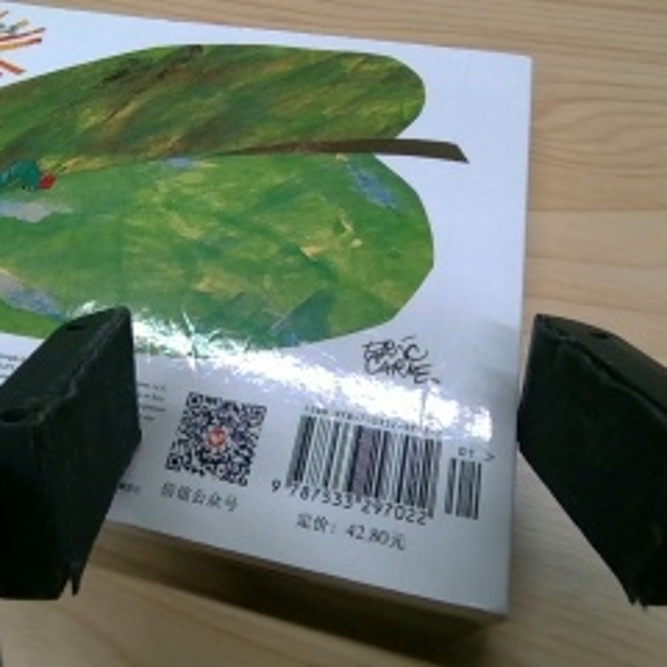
Prompt: Give the true size of the barcode at (357,459) along its longest axis. (in metres) Answer in JSON.
Response: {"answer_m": 0.021}

Prompt: The barcode at (357,459) — depth in metres? Answer in JSON.
Response: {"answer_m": 0.091}

Prompt: Could you tell me the width of the barcode at (357,459) in metres? Answer in JSON.
Response: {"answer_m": 0.011}

